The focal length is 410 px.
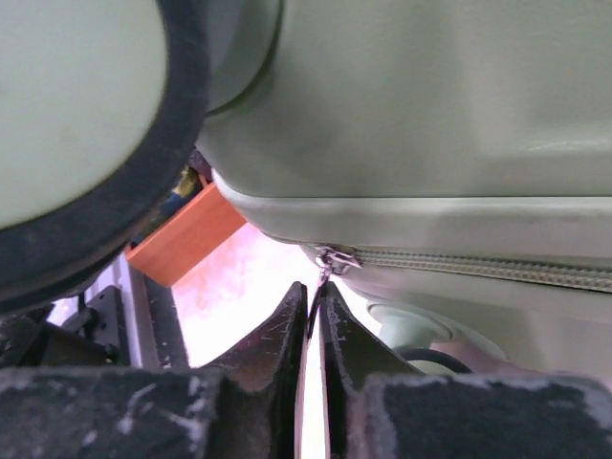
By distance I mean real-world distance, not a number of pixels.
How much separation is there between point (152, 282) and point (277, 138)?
1.137 feet

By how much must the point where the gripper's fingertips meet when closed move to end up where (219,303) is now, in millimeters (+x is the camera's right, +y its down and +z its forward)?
(-70, 36, 178)

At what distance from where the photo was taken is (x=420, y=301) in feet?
0.502

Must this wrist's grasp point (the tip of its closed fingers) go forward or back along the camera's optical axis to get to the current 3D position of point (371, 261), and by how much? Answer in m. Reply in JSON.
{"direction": "back", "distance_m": 0.028}

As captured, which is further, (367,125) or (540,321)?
(540,321)

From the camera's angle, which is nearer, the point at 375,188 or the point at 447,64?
the point at 447,64

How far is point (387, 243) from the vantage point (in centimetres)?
9.9

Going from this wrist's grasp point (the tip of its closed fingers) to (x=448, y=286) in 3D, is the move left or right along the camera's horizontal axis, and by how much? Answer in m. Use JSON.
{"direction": "right", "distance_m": 0.037}

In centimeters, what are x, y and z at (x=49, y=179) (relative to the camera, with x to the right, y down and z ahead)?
(-2.3, -0.4, 3.7)

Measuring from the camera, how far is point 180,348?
0.327m

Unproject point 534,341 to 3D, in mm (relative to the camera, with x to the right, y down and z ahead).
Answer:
(83, 41, 146)

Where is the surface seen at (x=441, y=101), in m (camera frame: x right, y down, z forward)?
(0.021, -0.020, 0.064)

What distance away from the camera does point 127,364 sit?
336mm

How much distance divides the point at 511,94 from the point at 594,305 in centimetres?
6.2

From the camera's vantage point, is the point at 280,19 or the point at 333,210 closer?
the point at 280,19

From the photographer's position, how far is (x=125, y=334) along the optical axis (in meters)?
0.360

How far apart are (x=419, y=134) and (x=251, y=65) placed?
0.031 m

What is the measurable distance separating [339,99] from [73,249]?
49mm

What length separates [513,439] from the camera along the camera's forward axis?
0.030m

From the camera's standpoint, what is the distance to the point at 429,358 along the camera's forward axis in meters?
0.166

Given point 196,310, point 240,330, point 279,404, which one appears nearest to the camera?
point 279,404

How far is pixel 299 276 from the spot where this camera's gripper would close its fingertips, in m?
0.149

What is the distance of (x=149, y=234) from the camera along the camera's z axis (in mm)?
341

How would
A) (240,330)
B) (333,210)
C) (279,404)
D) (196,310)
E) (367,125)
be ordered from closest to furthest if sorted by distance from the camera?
(279,404)
(367,125)
(333,210)
(240,330)
(196,310)

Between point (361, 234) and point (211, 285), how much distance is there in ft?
0.867

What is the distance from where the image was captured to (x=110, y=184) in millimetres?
39

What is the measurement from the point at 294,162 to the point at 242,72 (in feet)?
0.079
